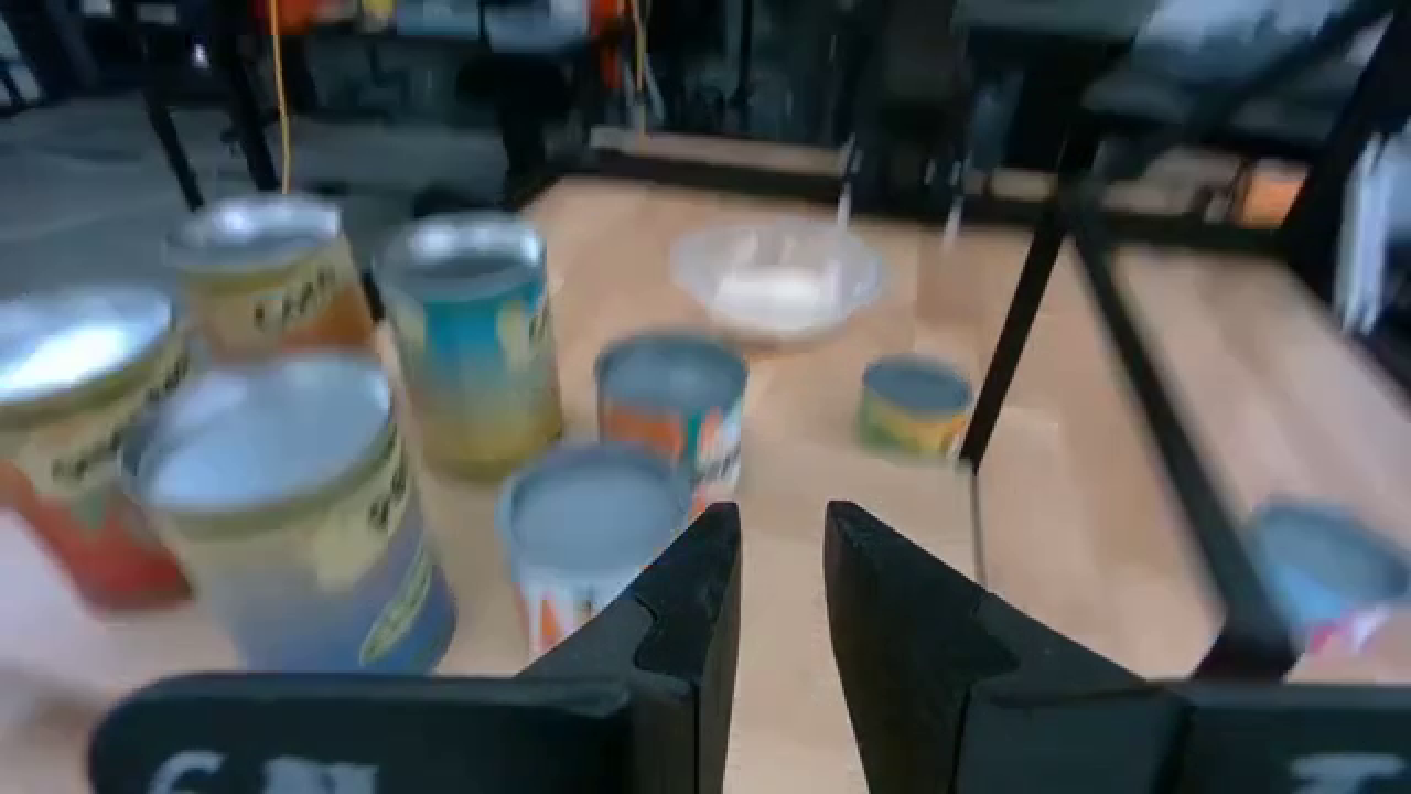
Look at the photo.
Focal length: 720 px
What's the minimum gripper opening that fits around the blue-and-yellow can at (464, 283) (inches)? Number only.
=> 2.3
